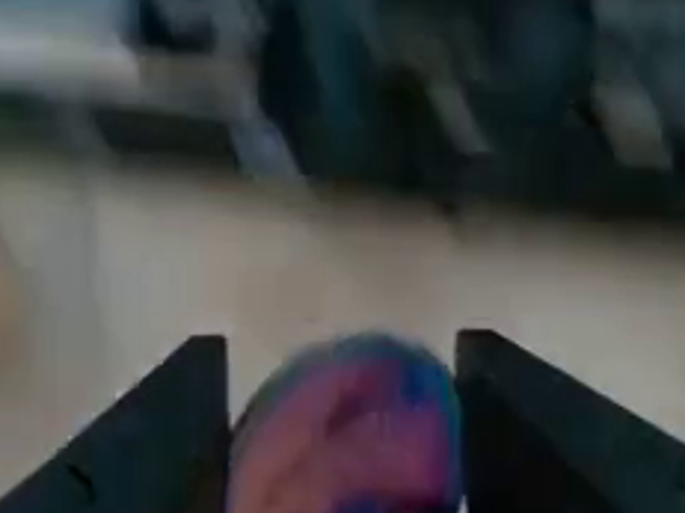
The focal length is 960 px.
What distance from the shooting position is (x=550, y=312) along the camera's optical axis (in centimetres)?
52.2

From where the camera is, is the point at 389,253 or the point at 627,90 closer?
the point at 627,90

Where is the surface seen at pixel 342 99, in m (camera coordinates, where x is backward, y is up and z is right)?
(-0.261, 0.043, -0.001)

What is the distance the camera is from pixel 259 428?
0.333 feet

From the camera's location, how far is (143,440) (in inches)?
3.05

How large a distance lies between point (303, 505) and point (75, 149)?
53.7cm

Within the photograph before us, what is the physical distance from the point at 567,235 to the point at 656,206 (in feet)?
0.18

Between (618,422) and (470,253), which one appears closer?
(618,422)

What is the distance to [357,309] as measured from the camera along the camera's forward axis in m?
0.52

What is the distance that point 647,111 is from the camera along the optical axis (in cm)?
29.2

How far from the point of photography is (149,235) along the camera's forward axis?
1.817 ft

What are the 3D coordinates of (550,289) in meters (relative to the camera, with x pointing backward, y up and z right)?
(-0.536, -0.017, 0.110)

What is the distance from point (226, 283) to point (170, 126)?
14.8 cm

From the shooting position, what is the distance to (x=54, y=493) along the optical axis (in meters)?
0.07

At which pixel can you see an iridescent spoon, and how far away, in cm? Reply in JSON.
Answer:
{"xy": [342, 490], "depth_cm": 9.9}

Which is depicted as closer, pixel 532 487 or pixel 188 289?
pixel 532 487

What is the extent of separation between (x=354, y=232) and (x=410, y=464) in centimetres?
46.8

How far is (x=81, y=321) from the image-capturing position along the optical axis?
0.50m
